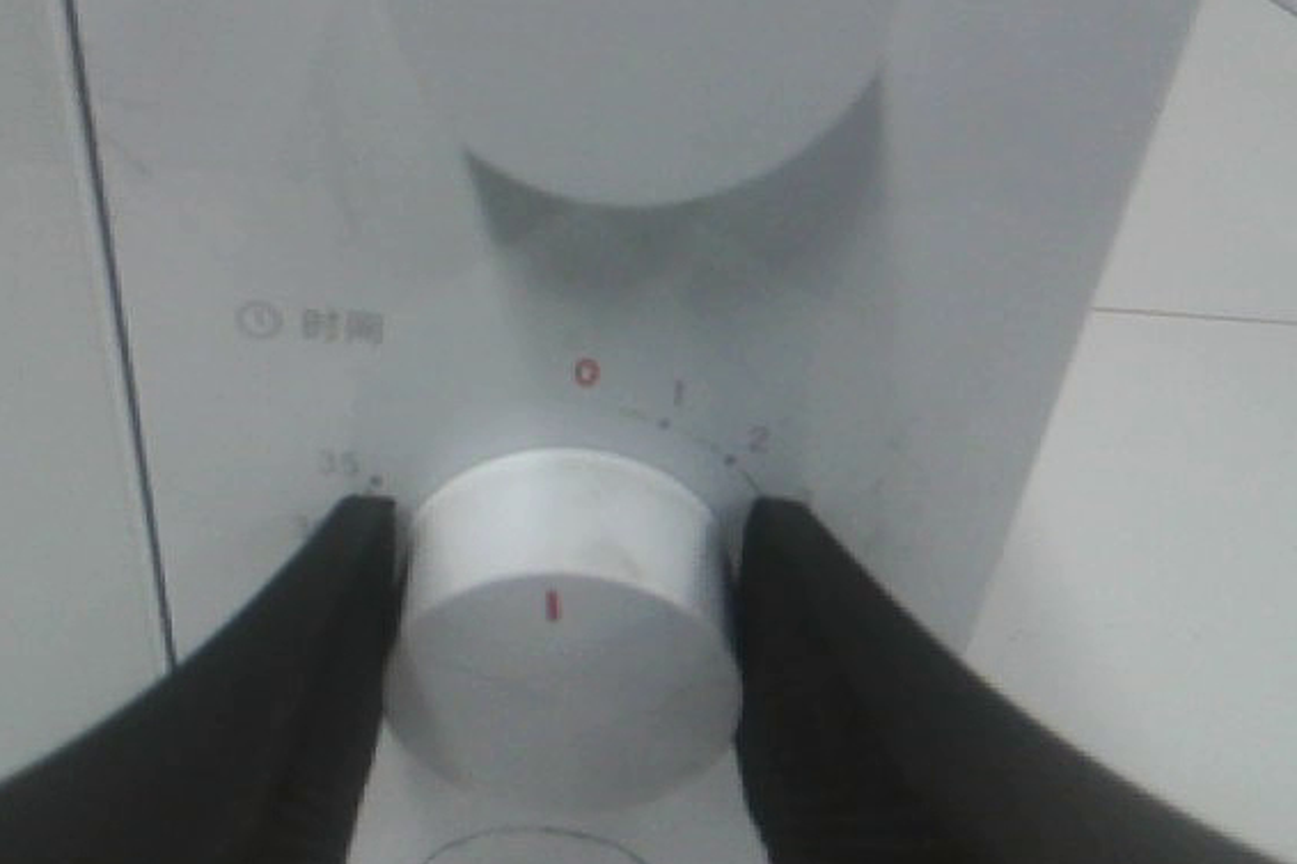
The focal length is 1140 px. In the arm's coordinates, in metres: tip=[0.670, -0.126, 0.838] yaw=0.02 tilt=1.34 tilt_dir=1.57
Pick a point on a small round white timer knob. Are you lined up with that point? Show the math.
Small round white timer knob: pixel (553, 635)
Spot straight below the gripper: (612, 669)
Gap right in the picture ~ -0.007 m
Gap up in the picture ~ -0.003 m
Picture right, in the arm's axes = (cos(yaw), sin(yaw)) = (cos(0.02), sin(0.02)) = (1.000, 0.020)
Picture up, in the arm's axes = (-sin(yaw), cos(yaw)) = (-0.020, 1.000)
Move = gap right * picture right + gap up * picture up = -0.007 * (1.000, 0.020) + (-0.003) * (-0.020, 1.000) = (-0.007, -0.003) m
New position = tip + move = (0.670, -0.126) + (-0.007, -0.003) = (0.663, -0.129) m
Length of the move = sqrt((-0.007)**2 + (-0.003)**2) = 0.008 m
Lined up (within 0.02 m)? 0.008 < 0.02, so yes
